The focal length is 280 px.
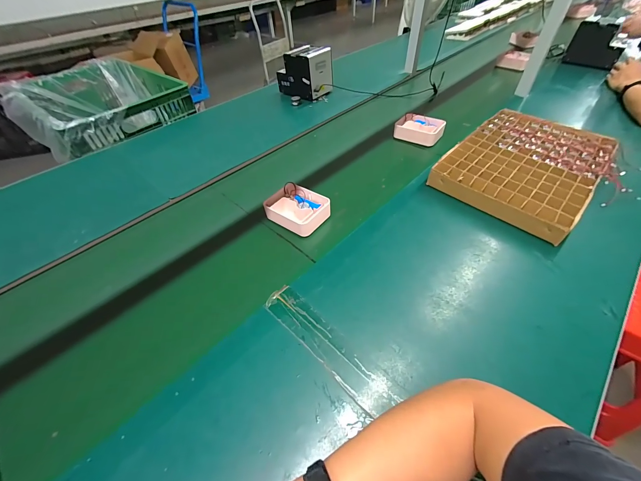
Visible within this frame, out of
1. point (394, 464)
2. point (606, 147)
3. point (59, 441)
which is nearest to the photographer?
point (394, 464)

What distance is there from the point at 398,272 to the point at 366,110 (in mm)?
890

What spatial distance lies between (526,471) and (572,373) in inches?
10.28

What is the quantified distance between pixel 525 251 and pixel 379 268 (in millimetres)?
289

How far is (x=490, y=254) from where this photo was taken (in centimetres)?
53.5

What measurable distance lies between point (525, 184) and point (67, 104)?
1.776 metres

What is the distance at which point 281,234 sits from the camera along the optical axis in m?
0.607

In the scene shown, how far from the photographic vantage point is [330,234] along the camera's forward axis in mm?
593

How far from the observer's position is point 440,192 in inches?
25.44

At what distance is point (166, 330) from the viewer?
18.17 inches

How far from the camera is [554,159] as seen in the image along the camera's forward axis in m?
0.651

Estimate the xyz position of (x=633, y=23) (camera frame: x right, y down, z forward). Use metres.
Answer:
(1.299, -0.902, 1.158)

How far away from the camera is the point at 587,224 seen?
1.833ft

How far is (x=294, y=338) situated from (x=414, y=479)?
0.225m

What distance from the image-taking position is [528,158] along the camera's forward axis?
657 mm

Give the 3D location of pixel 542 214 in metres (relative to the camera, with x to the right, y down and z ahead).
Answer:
(0.433, -0.050, 0.543)

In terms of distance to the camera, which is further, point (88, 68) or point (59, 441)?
point (88, 68)

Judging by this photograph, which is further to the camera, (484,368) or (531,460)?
(484,368)

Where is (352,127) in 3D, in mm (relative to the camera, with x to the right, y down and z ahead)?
(133, -465, 1148)

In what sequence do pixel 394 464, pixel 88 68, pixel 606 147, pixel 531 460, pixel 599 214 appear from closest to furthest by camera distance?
1. pixel 531 460
2. pixel 394 464
3. pixel 599 214
4. pixel 606 147
5. pixel 88 68

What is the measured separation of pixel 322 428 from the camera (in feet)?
1.185

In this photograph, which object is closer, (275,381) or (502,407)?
(502,407)

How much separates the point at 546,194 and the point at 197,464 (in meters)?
0.752
